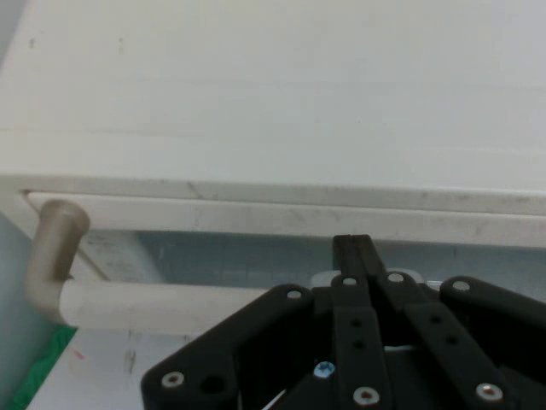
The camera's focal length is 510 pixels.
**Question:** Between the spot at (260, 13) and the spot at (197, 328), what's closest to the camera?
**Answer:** the spot at (197, 328)

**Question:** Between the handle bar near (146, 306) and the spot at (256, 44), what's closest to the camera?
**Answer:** the handle bar near (146, 306)

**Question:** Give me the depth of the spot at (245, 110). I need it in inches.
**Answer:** 9.2 inches

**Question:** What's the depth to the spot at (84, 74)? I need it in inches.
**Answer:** 9.6 inches

